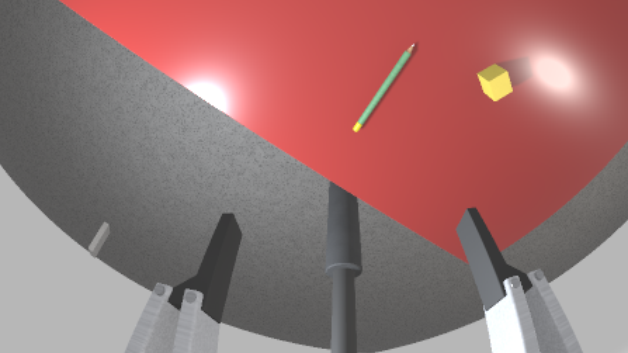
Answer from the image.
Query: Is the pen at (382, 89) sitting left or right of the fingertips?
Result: right
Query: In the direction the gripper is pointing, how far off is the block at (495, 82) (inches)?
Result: 7.6
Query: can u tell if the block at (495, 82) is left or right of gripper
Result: right
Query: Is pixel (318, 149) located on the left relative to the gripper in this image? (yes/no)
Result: Yes
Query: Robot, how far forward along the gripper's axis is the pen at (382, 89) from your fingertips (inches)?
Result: 8.8
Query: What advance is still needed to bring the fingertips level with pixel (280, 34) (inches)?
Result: 9.2
